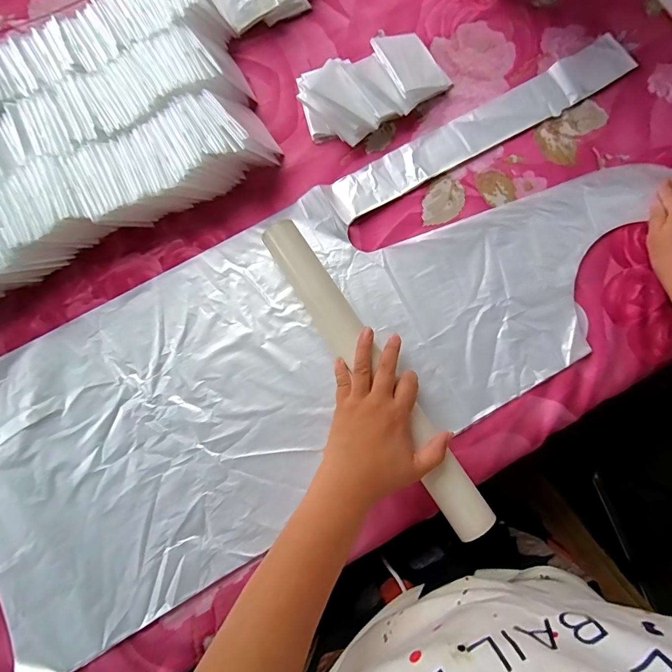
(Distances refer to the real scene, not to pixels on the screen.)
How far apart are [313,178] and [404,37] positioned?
0.665 ft

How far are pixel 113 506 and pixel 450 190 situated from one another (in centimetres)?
48.9

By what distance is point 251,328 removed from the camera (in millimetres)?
439

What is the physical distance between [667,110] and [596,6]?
0.539 ft

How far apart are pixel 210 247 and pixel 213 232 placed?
0.70 inches

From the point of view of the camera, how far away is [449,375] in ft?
1.338

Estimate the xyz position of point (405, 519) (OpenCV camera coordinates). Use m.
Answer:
(0.072, 0.184, 0.393)

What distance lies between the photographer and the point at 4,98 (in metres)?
0.467

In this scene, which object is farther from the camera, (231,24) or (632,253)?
(231,24)

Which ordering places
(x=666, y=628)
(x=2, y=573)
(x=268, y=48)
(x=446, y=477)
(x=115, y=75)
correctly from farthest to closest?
(x=268, y=48), (x=115, y=75), (x=2, y=573), (x=446, y=477), (x=666, y=628)

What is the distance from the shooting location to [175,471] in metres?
0.415

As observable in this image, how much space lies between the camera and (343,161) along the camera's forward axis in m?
0.469

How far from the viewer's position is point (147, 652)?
38.8 centimetres

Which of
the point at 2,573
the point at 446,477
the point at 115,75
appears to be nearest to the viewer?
the point at 446,477

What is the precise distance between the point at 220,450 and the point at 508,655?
299 mm

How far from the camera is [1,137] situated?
1.508 feet

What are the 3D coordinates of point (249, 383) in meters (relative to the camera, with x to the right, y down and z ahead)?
(-0.088, 0.051, 0.428)

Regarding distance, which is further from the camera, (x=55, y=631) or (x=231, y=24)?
(x=231, y=24)

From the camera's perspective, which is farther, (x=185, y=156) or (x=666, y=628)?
(x=185, y=156)

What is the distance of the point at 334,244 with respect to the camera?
447mm

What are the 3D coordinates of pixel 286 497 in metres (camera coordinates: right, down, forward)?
(-0.047, 0.161, 0.400)

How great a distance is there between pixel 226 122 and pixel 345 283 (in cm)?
21.1

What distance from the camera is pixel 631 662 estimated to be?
0.195 metres
